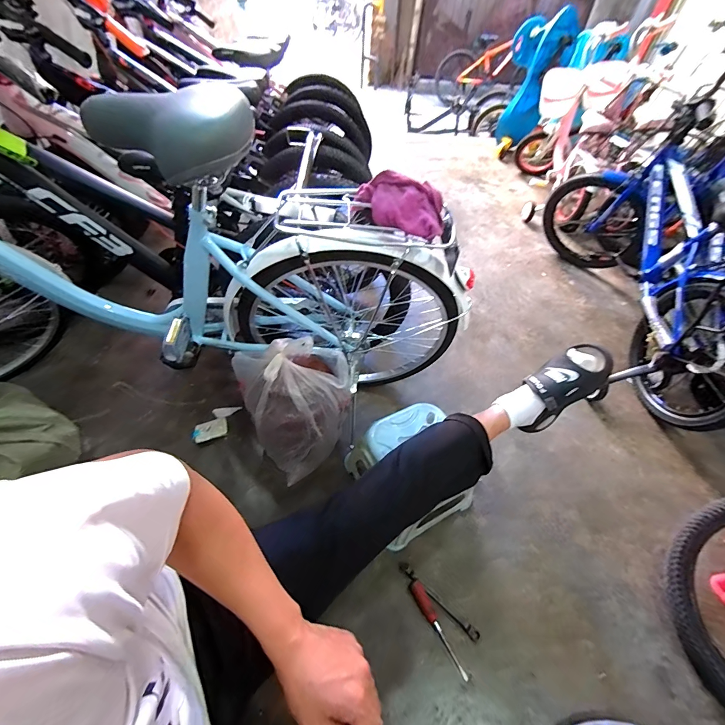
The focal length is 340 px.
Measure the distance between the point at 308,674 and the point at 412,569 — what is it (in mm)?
542

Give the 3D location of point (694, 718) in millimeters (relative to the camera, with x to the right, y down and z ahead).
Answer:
(677, 726, 704)

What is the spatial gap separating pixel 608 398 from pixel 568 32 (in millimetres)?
2160

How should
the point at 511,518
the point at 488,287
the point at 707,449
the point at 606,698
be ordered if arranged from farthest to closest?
1. the point at 488,287
2. the point at 707,449
3. the point at 511,518
4. the point at 606,698

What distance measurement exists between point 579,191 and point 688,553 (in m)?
1.661

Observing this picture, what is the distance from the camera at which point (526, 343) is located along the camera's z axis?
1350 millimetres

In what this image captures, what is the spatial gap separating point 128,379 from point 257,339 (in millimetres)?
573

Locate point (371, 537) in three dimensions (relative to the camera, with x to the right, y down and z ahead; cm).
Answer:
(1.6, 31.6, 62.4)

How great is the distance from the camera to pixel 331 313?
93.9 cm

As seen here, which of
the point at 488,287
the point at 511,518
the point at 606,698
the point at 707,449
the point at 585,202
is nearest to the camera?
the point at 606,698

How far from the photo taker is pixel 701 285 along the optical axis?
99.5 cm

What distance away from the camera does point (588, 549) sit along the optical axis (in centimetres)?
89.1

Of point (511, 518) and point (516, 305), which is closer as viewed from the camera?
point (511, 518)

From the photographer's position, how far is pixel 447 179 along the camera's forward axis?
221.5 cm

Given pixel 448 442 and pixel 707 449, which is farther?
pixel 707 449

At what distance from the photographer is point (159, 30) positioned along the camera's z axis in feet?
5.163

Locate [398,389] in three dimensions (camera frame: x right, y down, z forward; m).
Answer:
(0.120, 0.091, 1.144)

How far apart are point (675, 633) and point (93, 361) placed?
1.787 metres

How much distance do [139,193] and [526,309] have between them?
4.850 ft

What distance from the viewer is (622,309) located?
1497 millimetres

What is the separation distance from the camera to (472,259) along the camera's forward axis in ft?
5.537

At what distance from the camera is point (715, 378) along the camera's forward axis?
1.088 meters

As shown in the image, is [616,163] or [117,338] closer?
[117,338]
